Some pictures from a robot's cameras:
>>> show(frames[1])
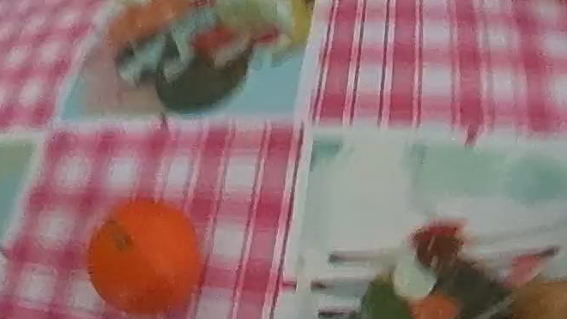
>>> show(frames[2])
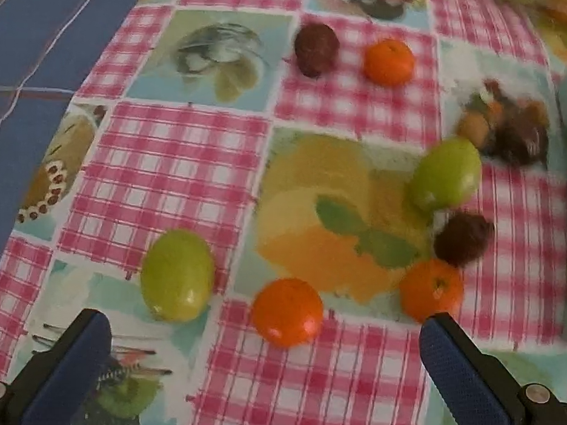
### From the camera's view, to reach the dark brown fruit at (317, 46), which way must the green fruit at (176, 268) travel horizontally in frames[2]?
right

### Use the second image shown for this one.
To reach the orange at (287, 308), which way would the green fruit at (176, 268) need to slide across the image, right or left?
right

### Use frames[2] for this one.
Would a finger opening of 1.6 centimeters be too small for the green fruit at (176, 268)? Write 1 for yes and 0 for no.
1

